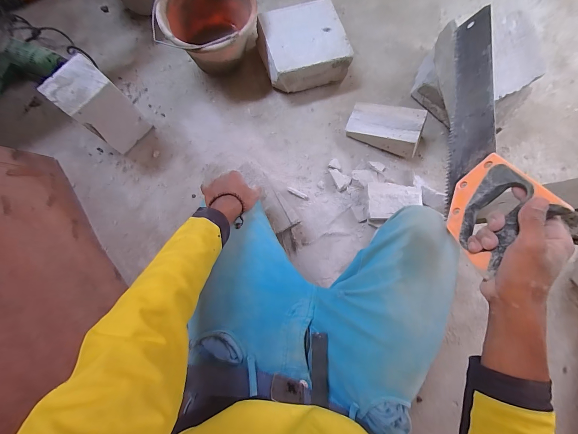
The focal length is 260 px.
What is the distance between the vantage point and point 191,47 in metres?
0.635

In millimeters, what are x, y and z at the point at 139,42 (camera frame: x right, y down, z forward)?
(-468, -545, 807)

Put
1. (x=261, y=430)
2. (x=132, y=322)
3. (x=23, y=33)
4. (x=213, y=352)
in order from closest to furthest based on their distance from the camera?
(x=132, y=322) < (x=261, y=430) < (x=213, y=352) < (x=23, y=33)

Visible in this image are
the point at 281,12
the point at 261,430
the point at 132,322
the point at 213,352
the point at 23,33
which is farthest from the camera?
the point at 23,33

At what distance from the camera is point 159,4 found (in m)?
0.635

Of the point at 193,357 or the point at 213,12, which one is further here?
the point at 213,12

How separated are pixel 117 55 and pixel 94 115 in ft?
1.116

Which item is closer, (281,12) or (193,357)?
(193,357)

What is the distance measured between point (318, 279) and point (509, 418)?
0.466 m

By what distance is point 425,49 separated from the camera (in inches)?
32.63

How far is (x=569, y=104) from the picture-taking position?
82.5cm

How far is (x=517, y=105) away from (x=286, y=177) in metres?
0.660

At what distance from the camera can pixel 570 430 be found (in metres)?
0.679

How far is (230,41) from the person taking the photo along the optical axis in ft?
2.078

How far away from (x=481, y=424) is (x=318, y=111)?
2.482ft

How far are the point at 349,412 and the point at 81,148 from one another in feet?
3.019

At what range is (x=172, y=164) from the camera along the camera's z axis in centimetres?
74.3

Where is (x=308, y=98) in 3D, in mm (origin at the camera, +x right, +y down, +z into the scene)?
(59, -367, 798)

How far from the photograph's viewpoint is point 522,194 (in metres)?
0.321

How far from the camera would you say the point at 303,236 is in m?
0.719

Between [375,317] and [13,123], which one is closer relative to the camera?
[375,317]

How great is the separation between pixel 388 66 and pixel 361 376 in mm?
864

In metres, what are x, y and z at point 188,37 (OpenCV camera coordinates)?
(-0.294, -0.524, 0.754)
